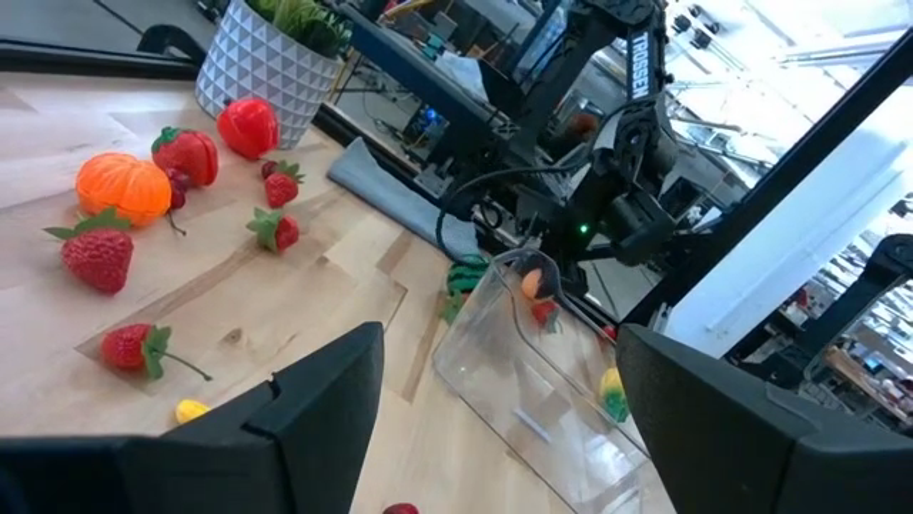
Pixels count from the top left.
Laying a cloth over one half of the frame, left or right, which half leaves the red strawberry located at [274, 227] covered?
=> left
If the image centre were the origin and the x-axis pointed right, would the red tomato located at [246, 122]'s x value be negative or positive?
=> negative
